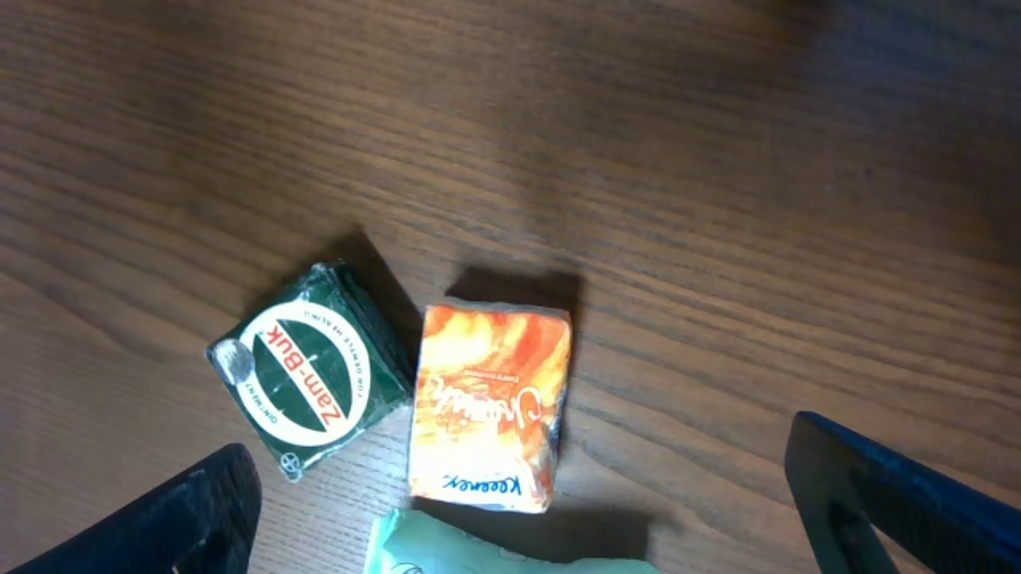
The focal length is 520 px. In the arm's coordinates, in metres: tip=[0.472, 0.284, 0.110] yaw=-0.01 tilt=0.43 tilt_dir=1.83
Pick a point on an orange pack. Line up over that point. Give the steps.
Orange pack: pixel (495, 357)
Where the gripper would land: (537, 381)
Offset right in the image ≈ -0.015 m
Offset up in the image ≈ 0.008 m
Image right, in the arm's axes = (cos(yaw), sin(yaw)) = (cos(-0.01), sin(-0.01)) = (1.000, -0.010)
Image up, in the arm's axes = (-sin(yaw), cos(yaw)) = (0.010, 1.000)
Move = offset right × image right + offset up × image up = -0.015 × (1.000, -0.010) + 0.008 × (0.010, 1.000) = (-0.015, 0.008) m
Goal = tip + move = (0.472, 0.284) + (-0.015, 0.008) = (0.457, 0.292) m
Length of the move = √((-0.015)² + 0.008²) = 0.017 m
Lined up already (within 0.02 m)? 0.017 < 0.02, so yes
